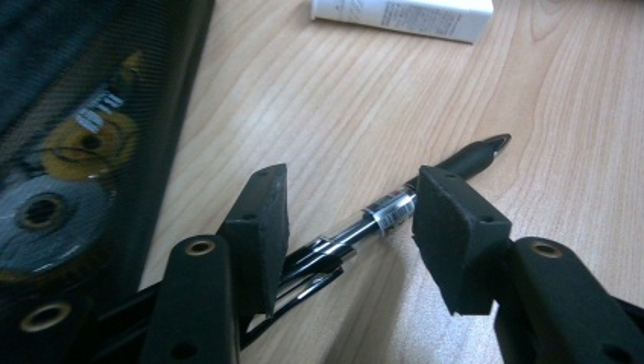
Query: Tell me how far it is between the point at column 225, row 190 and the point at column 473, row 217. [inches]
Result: 3.4 inches
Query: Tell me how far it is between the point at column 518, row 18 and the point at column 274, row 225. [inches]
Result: 7.8 inches
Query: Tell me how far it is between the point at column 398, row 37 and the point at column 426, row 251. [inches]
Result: 5.0 inches
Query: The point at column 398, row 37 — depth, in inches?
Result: 6.9 inches
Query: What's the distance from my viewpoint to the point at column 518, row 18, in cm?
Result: 19.1 centimeters
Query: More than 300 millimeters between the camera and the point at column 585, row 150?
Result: no
